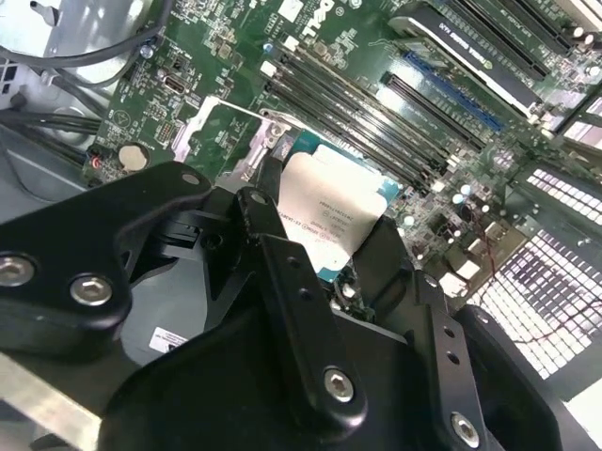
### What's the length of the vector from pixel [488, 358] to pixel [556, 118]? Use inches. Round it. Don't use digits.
Ten inches.

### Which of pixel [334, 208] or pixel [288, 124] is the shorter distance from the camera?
Pixel [334, 208].

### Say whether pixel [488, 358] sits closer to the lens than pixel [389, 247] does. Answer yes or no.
Yes.

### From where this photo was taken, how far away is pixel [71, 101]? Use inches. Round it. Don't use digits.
Eleven inches.

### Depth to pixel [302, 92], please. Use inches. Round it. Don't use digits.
Ten inches.

